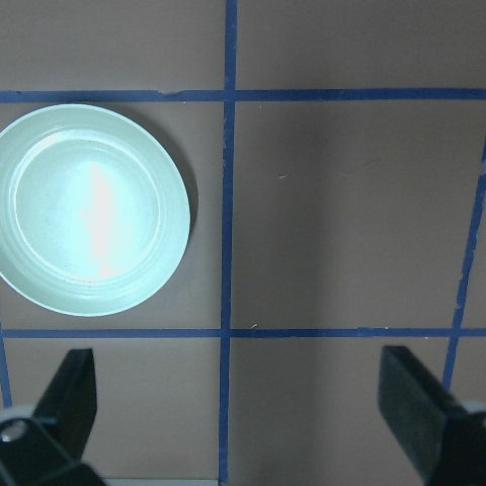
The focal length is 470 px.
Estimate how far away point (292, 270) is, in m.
0.471
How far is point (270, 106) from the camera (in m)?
0.425
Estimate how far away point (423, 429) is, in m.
0.115
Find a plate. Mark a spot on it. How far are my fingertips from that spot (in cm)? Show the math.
Where the fingertips would meet: at (236, 356), depth ≈ 15.9 cm
Plate: at (80, 210), depth ≈ 44.8 cm
Ahead = object depth − fingertip depth = 44.8 − 15.9 = 28.9 cm
Right of the fingertips ≈ -12.7 cm
Down from the fingertips ≈ -6.9 cm
Distance = √(ahead² + right² + down²) = √(28.9² + (-12.7)² + (-6.9)²) = 32.3 cm
